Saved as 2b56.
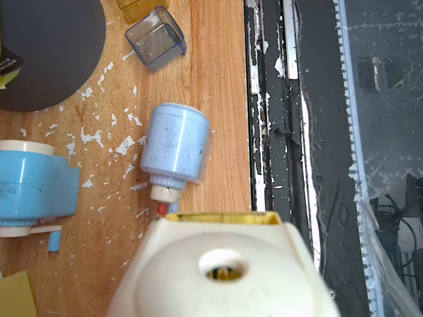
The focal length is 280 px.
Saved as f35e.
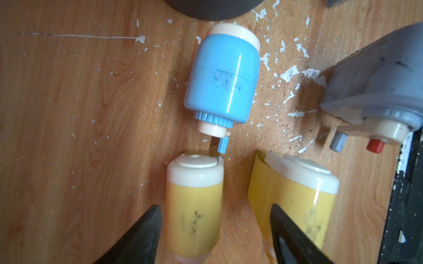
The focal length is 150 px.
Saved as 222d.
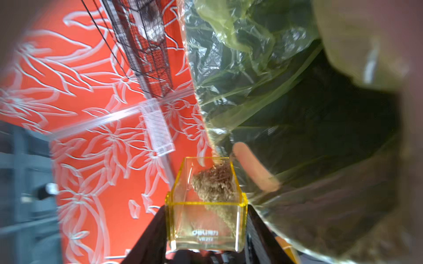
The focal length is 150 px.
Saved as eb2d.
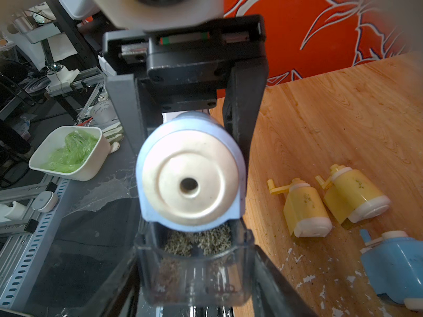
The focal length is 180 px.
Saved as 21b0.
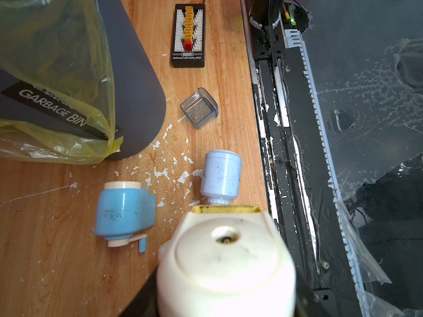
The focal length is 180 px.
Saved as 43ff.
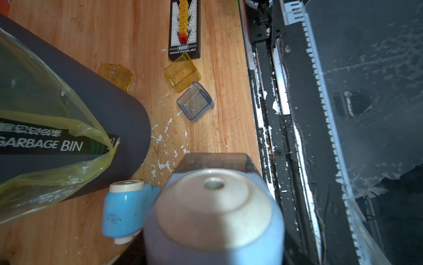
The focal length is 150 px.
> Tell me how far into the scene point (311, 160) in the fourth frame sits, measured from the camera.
It's 43.0 centimeters away.
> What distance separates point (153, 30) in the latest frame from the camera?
35.6 centimeters.
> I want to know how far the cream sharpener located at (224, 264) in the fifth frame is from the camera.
Looks like 5.8 centimeters.
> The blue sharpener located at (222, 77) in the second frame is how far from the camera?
Its depth is about 10.5 centimeters.
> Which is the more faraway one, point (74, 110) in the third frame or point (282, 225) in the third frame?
Point (74, 110) in the third frame is more distant.
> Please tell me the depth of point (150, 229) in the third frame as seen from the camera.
Roughly 7.4 centimeters from the viewpoint.
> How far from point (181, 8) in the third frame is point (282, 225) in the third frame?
Around 20.1 centimeters.
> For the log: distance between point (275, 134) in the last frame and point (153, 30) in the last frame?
About 35.7 centimeters apart.
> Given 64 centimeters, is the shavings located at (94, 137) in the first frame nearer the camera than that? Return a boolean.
True
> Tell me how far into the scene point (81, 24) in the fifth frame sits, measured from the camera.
The camera is 13.3 centimeters from point (81, 24) in the fifth frame.
